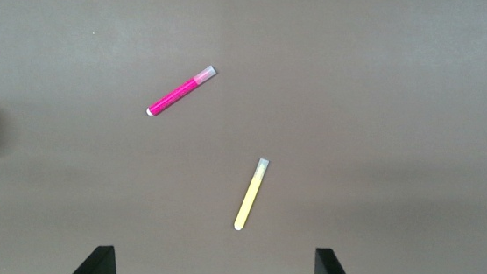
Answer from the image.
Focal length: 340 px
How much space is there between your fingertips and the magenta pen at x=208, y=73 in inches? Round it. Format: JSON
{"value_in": 17}
